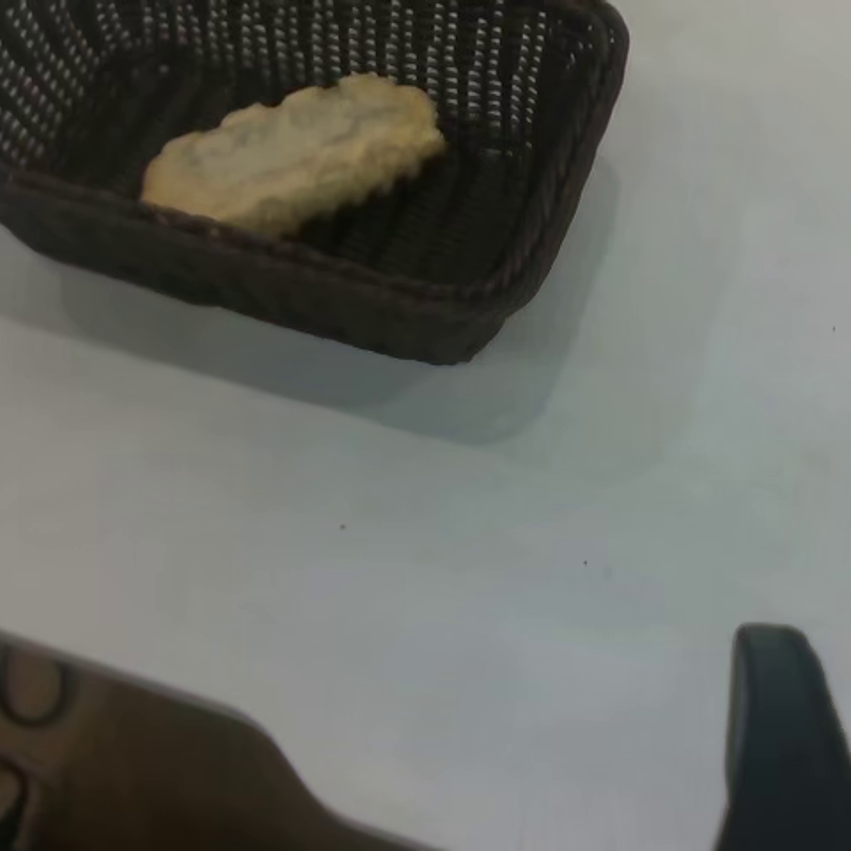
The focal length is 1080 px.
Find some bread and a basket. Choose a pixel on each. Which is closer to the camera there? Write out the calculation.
Bread: pixel (295, 151), depth: about 51.0 cm
Basket: pixel (515, 265), depth: about 42.3 cm
Compare the depths: 42.3 < 51.0
Closer: basket
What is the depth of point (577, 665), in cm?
44.2
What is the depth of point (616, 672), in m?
0.441
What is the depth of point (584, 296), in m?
0.539
